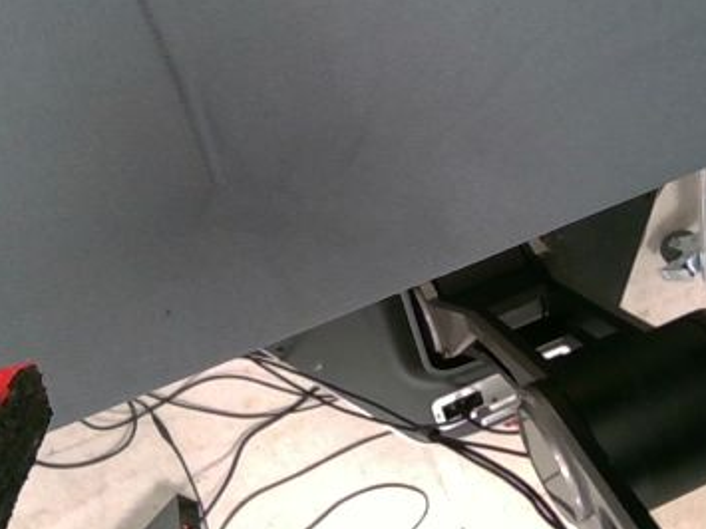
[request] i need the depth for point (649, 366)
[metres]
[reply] Somewhere near 0.582 m.
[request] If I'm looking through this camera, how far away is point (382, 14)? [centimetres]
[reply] Its depth is about 24.5 cm.
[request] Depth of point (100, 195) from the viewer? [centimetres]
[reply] Approximately 24.8 cm.
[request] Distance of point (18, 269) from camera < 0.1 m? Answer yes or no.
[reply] No
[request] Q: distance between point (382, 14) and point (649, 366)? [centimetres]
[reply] My estimate is 42.7 cm.
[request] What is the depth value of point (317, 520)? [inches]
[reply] 64.0 in, roughly.
